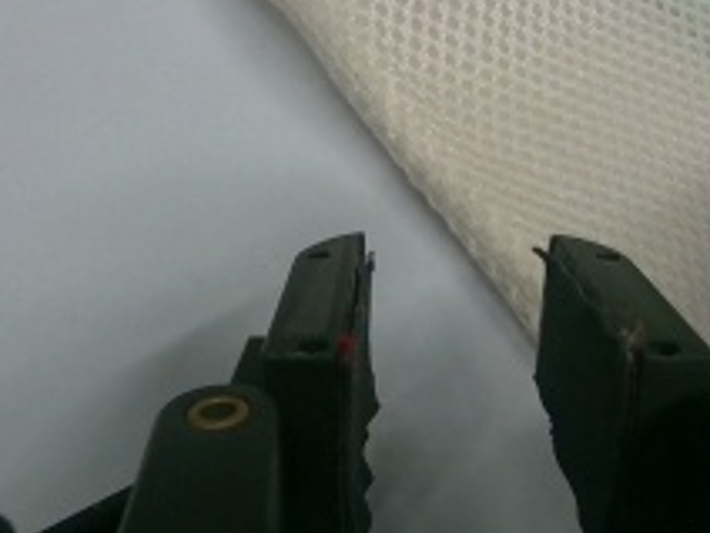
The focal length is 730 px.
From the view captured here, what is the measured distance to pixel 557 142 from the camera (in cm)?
15.4

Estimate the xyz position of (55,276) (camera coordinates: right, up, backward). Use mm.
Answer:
(-54, -2, -133)

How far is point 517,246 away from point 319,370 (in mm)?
74

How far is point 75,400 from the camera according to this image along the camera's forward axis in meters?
0.124

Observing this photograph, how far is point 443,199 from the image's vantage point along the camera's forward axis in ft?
0.464

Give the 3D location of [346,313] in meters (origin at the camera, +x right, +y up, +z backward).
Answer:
(-0.001, -0.005, -0.084)

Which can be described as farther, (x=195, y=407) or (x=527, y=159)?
(x=527, y=159)

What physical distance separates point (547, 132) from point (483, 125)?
0.048 feet

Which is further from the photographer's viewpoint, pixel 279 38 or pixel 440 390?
pixel 279 38

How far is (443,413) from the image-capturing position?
0.130 m

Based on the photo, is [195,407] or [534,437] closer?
[195,407]

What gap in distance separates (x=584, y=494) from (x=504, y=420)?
50 millimetres

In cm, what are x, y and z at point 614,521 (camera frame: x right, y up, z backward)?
(2.7, -2.6, -7.4)

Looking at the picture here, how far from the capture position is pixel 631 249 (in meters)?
0.146

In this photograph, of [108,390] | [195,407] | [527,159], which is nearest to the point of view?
[195,407]

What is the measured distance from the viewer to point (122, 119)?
0.150 m

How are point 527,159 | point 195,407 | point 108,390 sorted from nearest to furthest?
point 195,407, point 108,390, point 527,159

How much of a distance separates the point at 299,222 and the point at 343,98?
0.104 ft

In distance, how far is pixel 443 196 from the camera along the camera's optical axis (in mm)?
142

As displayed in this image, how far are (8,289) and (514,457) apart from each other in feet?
0.310

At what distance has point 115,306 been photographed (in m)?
0.132

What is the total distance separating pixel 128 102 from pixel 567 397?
0.357ft

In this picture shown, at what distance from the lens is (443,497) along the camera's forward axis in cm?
12.3
